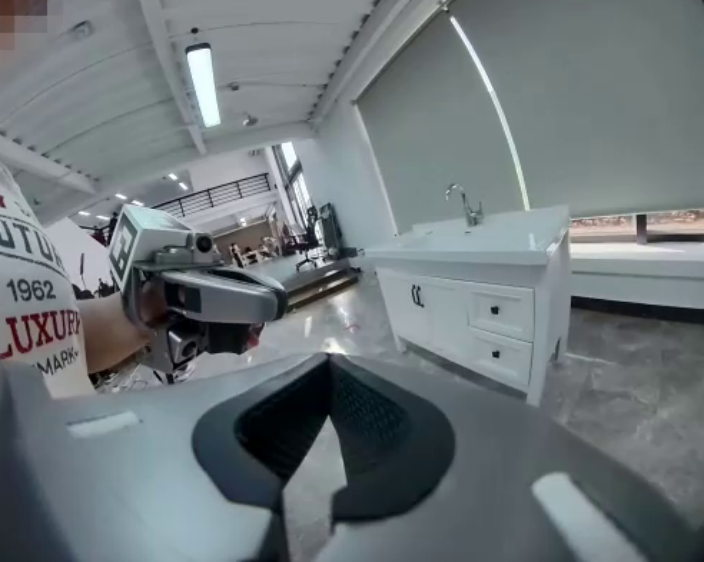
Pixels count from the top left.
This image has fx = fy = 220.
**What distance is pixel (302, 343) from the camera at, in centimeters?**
218.7 cm

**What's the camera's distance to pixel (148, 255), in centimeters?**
14.2 cm

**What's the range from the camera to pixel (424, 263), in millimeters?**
1065 mm

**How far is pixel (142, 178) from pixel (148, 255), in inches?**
155.5 in

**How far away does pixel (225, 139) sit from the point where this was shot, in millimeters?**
2697 mm

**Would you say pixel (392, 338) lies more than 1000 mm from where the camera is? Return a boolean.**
true

